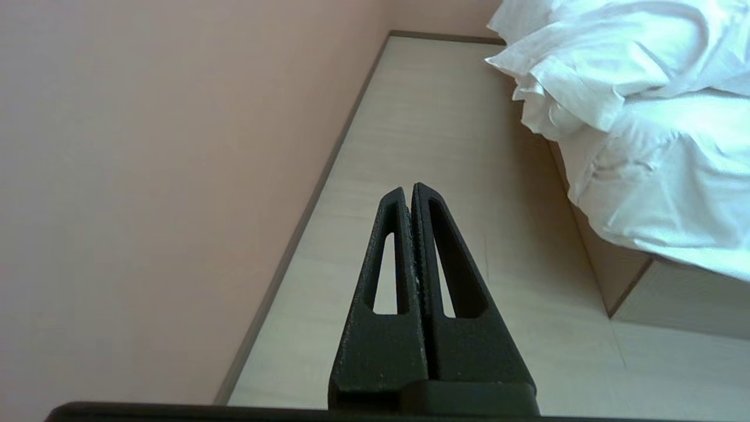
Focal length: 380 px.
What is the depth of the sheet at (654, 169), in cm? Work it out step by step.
Physical size ≈ 28.6 cm
Opposite edges: (654, 99), (654, 252)
Size in the image = 252 - 99 = 153 px
Distance from the camera = focal length · physical size / size in the image = 380 · 28.6 / 153 = 71.0 cm
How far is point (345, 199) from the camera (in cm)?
130.3
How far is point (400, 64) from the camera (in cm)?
224.8
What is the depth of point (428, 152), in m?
1.540
